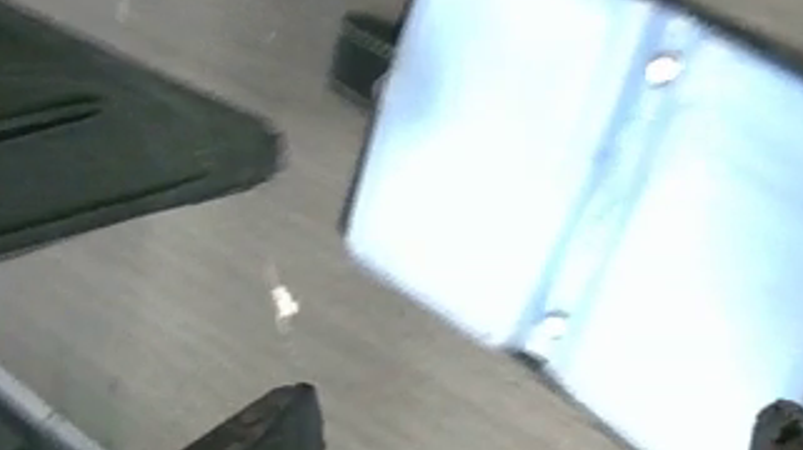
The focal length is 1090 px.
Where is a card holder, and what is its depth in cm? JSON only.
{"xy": [679, 223], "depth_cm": 24.8}
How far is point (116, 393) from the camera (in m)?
0.41
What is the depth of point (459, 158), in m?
0.27
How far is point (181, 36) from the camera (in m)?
0.35
